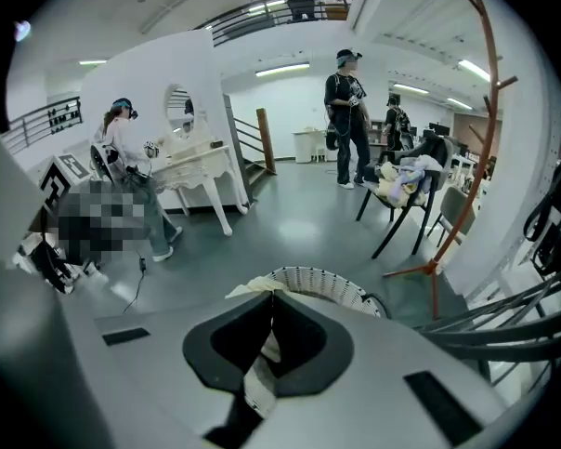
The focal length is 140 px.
Any basket in view? Reply YES or NO.
YES
Point (284,207) vs point (386,231), which is nearer the lens?
point (386,231)
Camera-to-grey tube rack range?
not found
Point (162,131) — depth?
114.4 centimetres
